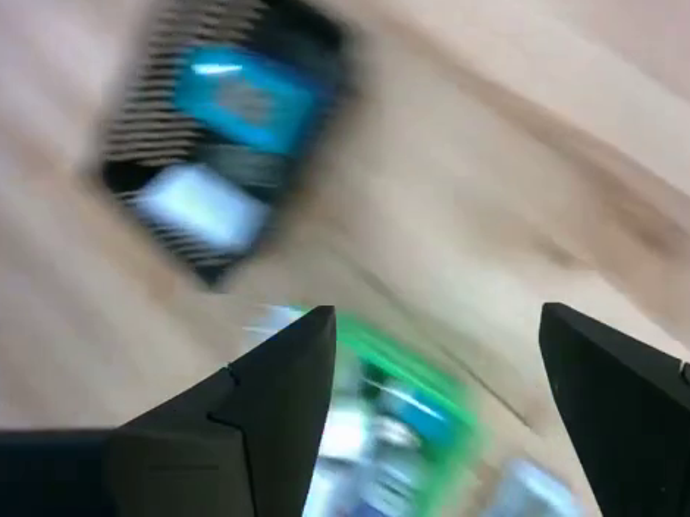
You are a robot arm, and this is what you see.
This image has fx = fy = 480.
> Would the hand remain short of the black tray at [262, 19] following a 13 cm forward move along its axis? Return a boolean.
True
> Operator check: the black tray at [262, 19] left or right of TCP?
Left.
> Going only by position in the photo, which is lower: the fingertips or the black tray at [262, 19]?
The fingertips.
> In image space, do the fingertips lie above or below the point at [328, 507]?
Above.
